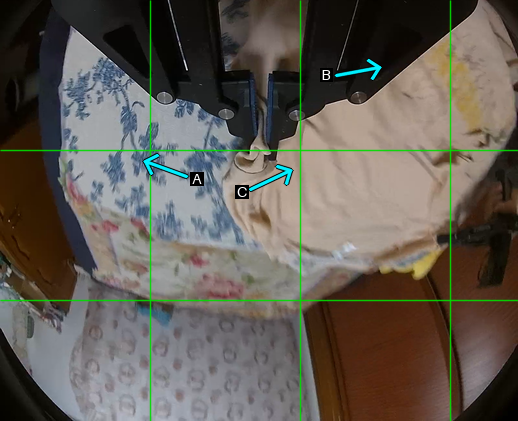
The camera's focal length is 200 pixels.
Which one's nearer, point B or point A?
point B
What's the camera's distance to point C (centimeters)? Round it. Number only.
16
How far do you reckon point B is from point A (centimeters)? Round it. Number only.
17
